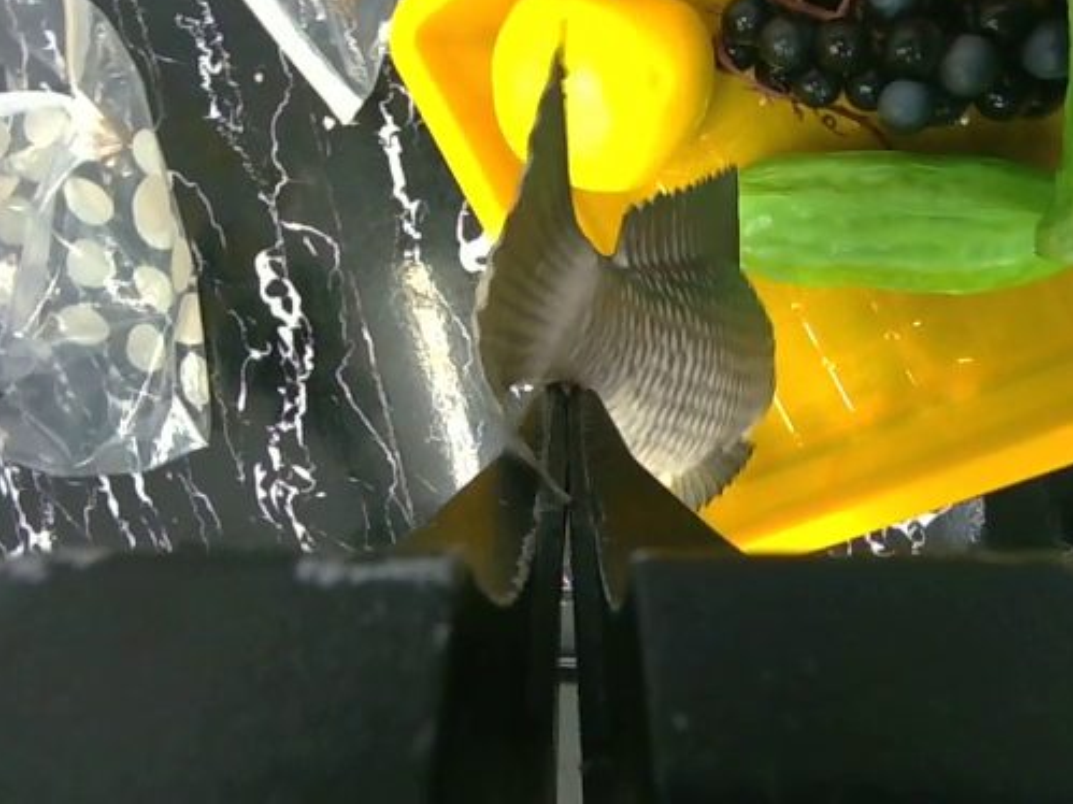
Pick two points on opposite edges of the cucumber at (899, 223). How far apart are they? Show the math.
Real span ≈ 4.4 cm
Opposite edges: (895, 288), (904, 155)
Apparent span = √((904 − 895)² + (288 − 155)²) = 133 px
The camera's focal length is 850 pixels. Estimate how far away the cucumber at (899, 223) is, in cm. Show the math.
Distance from the camera = focal length × real span / apparent span = 850 × 4.4 / 133 = 28.1 cm
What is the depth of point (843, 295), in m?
0.33
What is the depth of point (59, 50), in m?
0.44
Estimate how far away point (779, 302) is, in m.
0.34
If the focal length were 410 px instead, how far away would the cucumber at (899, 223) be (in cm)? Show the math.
Distance from the camera = focal length × real span / apparent span = 410 × 4.4 / 133 = 13.6 cm
